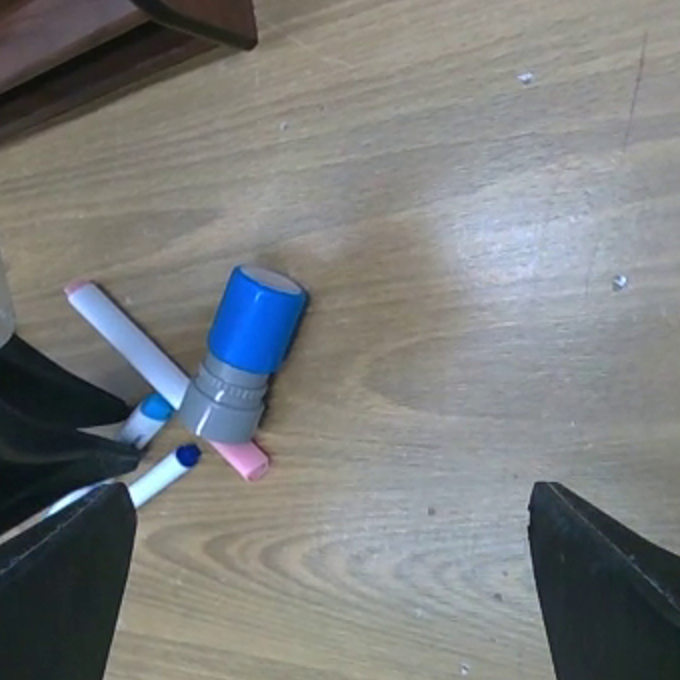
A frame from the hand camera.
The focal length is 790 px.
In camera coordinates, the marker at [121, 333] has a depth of 328 millimetres.
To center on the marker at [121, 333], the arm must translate left.
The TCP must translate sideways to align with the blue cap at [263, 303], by 26 millimetres left.
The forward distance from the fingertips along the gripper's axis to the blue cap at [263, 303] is 117 millimetres.
